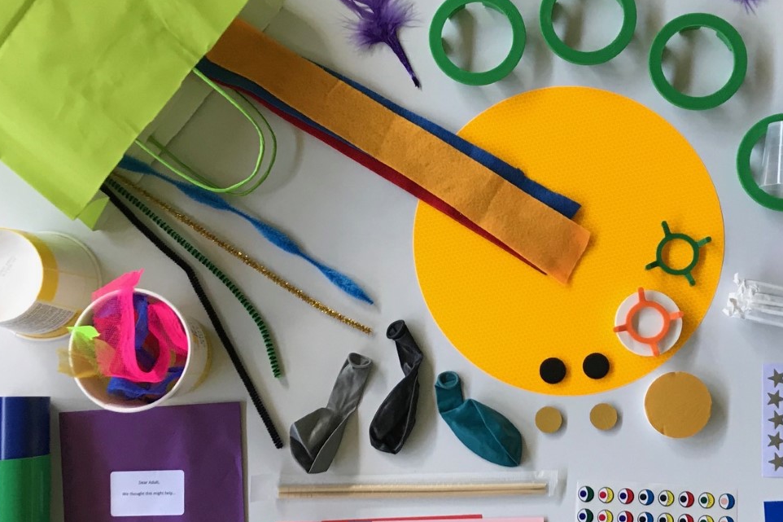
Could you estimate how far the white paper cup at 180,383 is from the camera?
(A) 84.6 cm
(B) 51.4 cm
(A) 84.6 cm
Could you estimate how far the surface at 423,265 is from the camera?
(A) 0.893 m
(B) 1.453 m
(A) 0.893 m
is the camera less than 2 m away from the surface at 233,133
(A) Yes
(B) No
(A) Yes
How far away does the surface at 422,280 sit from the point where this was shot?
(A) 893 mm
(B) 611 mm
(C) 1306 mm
(A) 893 mm
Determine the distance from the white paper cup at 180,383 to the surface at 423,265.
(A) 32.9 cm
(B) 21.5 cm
(B) 21.5 cm
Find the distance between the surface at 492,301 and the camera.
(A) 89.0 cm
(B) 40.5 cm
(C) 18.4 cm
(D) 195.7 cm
(A) 89.0 cm
